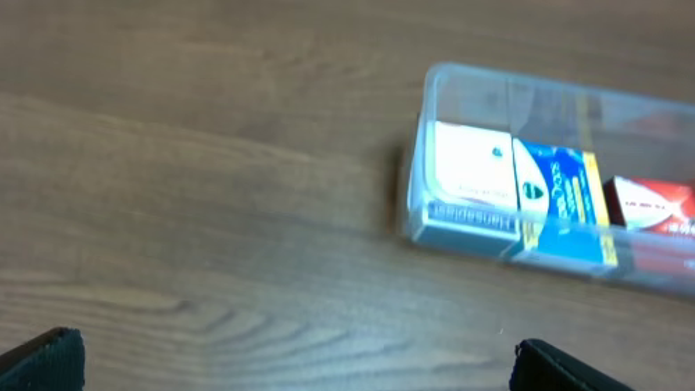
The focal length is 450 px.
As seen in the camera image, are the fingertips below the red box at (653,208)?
Yes.
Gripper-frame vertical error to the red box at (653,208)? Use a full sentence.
The gripper's vertical error to the red box at (653,208), expressed in its own frame, is 113 millimetres down.
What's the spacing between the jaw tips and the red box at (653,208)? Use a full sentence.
The gap from the gripper tips to the red box at (653,208) is around 441 millimetres.
